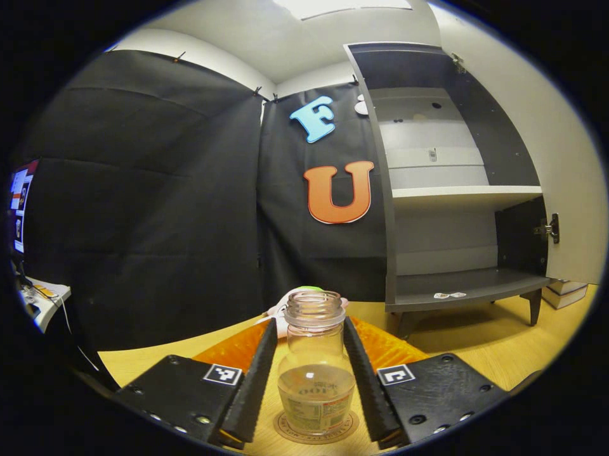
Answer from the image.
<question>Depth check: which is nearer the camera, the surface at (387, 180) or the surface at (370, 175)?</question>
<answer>Should be the surface at (387, 180).</answer>
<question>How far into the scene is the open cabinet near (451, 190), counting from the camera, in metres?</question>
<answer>The camera is 0.242 m from the open cabinet near (451, 190).</answer>
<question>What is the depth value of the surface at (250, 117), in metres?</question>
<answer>0.927 m from the camera.</answer>
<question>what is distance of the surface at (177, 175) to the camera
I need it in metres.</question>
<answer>About 0.657 m from the camera.</answer>
